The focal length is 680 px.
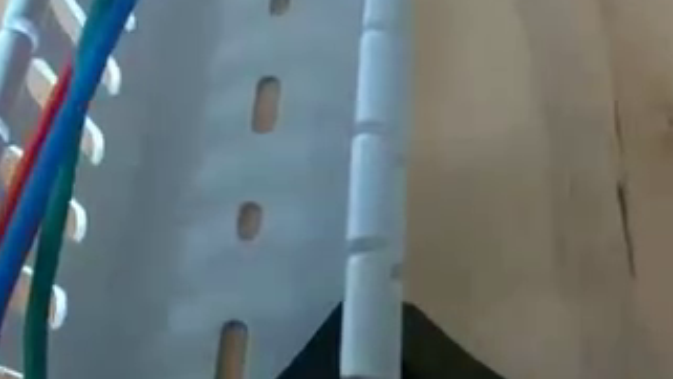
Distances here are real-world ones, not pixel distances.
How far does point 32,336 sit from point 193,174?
4.3 cm

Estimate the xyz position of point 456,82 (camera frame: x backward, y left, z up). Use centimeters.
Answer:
(-13.2, -2.3, 2.0)

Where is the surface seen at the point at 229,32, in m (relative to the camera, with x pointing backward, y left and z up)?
(-0.145, 0.023, 0.033)

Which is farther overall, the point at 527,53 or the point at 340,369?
the point at 527,53

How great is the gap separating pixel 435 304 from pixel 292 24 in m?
0.067

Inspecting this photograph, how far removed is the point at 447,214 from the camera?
4.74 inches

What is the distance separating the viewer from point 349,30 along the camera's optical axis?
0.141 metres

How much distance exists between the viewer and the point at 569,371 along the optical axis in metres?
0.108

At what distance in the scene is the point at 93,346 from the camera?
11.7 centimetres

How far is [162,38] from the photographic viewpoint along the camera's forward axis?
14.4cm

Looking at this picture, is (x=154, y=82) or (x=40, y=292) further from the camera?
(x=154, y=82)

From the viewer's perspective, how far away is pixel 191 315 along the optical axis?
12.1 centimetres

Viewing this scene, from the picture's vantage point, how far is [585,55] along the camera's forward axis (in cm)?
13.2

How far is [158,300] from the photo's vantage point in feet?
0.401

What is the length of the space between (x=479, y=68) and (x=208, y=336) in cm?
7.2

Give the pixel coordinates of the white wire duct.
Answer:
[265,147]

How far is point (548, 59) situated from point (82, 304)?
9.8cm
